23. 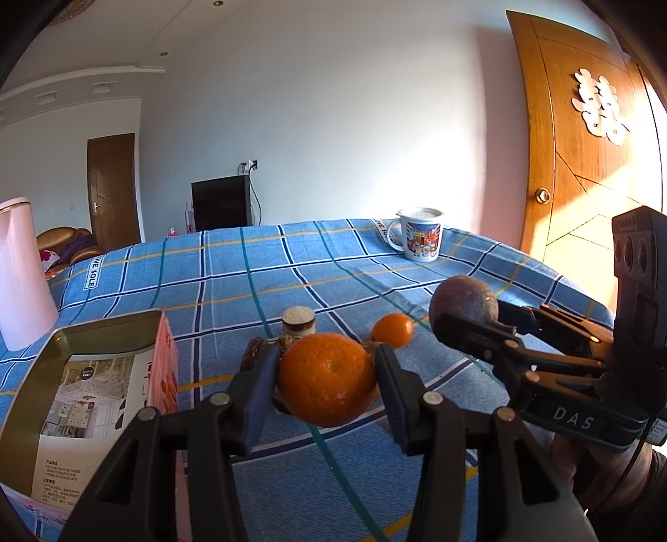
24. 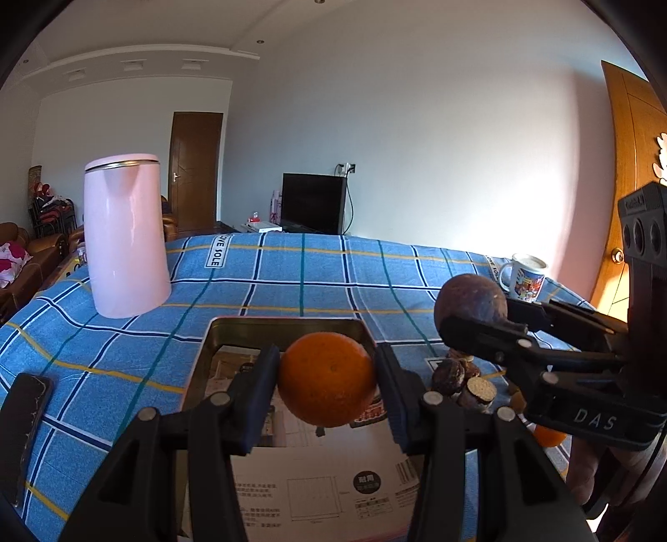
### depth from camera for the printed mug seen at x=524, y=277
~43.0 cm

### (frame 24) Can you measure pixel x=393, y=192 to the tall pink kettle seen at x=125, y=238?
~152.6 cm

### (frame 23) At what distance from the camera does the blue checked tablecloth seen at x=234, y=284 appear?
~37.6 cm

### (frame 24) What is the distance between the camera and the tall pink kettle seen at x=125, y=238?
~24.7 cm

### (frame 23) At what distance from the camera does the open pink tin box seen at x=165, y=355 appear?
~16.7 cm

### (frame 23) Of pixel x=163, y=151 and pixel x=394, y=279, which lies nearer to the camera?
pixel x=394, y=279

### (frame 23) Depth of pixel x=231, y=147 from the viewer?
~170.2 cm

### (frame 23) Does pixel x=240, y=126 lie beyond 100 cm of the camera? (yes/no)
yes

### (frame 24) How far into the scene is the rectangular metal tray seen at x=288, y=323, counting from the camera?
~24.3 cm

